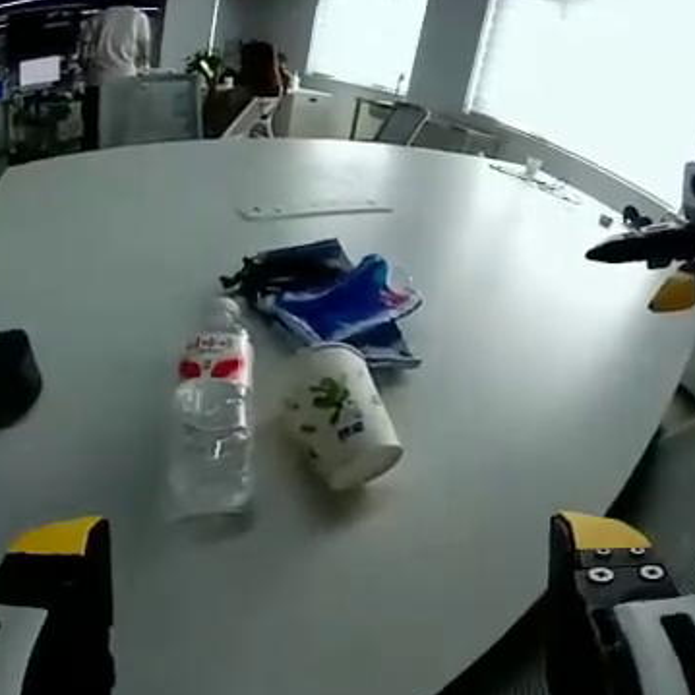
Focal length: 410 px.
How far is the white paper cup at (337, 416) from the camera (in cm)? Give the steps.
Actual span ≈ 6.1 cm
Endpoints: (292, 436), (381, 398)
Span in the image = √((381 − 292)² + (436 − 398)²) = 97 px
Depth = focal length × actual span ÷ span in the image = 410 × 6.1 ÷ 97 = 25.8 cm
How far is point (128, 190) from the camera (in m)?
0.63
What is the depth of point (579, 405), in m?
0.37
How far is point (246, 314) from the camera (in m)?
0.39
